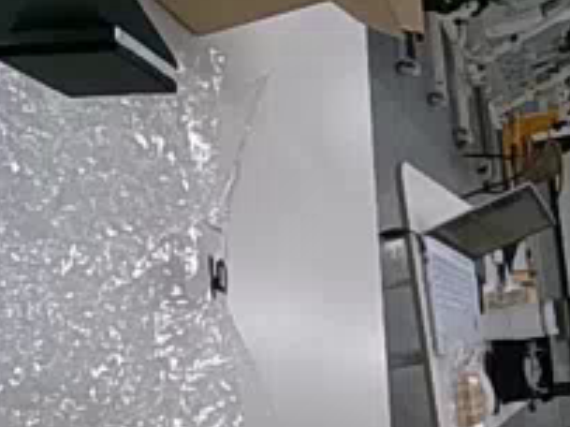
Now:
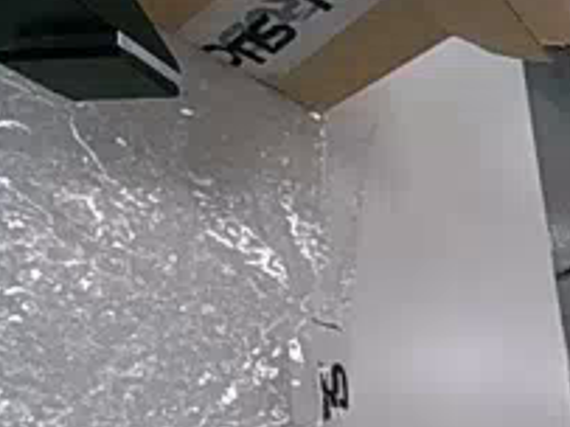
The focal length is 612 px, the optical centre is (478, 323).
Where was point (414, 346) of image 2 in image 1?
[267, 263]
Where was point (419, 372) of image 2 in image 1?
[271, 284]
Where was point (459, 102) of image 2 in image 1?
[313, 65]
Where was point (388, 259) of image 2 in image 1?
[252, 188]
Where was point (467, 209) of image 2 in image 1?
[314, 159]
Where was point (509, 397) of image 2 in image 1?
[337, 320]
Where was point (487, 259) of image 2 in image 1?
[327, 204]
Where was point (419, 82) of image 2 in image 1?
[283, 41]
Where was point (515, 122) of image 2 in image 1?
[356, 91]
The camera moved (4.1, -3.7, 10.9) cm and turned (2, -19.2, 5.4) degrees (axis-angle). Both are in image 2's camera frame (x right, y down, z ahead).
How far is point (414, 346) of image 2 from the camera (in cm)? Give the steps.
In image 1: (267, 263)
Lens distortion: small
With the camera's turn undone = (267, 263) rotated by (-2, 19.2, -5.4) degrees = (476, 297)
Shift in x = 476 - 414 = 62 px
Pixels from centre = 476 - 478 = -2 px
Depth = (focal length × move right - pixels from centre × move ahead) / shift = (612 × 4.1 - (-2) × 10.9) / 62 = (2509.2 - (-21.8)) / 62 = 2531 / 62 = 40.8 cm
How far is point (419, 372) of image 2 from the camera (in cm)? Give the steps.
In image 1: (271, 284)
Lens distortion: small
With the camera's turn undone = (271, 284) rotated by (-2, 19.2, -5.4) degrees = (482, 316)
Shift in x = 482 - 419 = 63 px
Pixels from centre = 482 - 478 = 4 px
Depth = (focal length × move right - pixels from centre × move ahead) / shift = (612 × 4.1 - 4 × 10.9) / 63 = (2509.2 - 43.6) / 63 = 2465.6 / 63 = 39.1 cm
